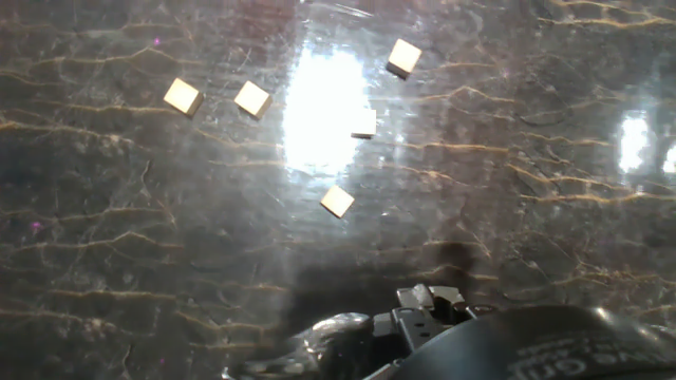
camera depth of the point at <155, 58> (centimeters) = 38.4
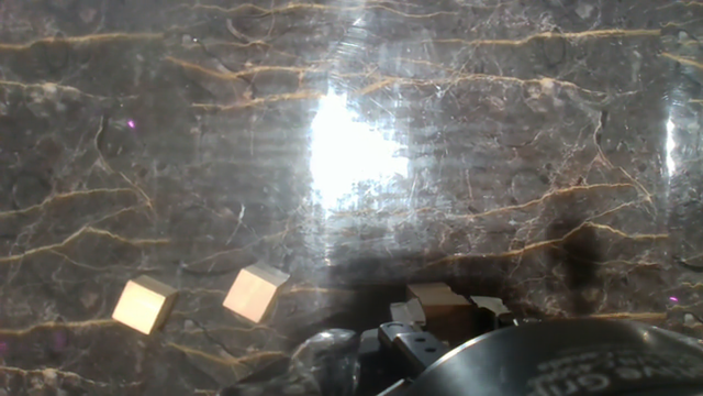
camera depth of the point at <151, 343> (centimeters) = 25.6
